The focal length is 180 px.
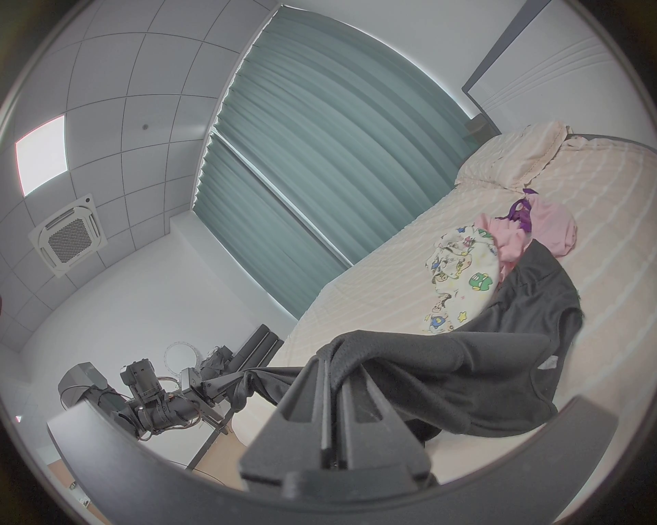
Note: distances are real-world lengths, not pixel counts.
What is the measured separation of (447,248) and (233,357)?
263.5 centimetres

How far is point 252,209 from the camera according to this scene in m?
2.19

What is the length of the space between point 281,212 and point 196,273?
6.003ft

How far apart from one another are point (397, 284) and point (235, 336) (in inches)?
103.14

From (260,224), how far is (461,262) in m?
2.31

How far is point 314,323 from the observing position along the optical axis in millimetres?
1165

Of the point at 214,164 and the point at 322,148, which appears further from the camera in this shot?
the point at 214,164

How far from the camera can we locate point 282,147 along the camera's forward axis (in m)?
1.62

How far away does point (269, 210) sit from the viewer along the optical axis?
6.842 feet

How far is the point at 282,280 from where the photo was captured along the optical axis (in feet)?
8.71

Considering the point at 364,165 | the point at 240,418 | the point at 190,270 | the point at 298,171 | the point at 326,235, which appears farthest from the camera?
the point at 190,270

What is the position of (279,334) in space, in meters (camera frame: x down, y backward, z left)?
(1.166, -2.722, 0.782)

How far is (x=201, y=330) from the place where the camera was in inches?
86.31

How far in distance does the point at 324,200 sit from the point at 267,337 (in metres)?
2.14

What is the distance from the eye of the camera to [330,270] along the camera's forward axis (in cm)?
217.3

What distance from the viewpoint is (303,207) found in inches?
74.64

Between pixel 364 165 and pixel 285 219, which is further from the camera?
pixel 285 219

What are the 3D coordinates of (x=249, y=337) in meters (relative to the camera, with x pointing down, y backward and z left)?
(1.160, -2.502, 1.213)

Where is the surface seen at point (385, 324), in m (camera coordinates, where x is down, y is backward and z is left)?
(0.212, -0.572, -0.198)

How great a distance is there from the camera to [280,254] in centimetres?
239.4

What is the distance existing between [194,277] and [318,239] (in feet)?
7.10

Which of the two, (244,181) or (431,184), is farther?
(244,181)

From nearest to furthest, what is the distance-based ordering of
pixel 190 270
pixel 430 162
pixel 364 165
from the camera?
pixel 430 162 < pixel 364 165 < pixel 190 270
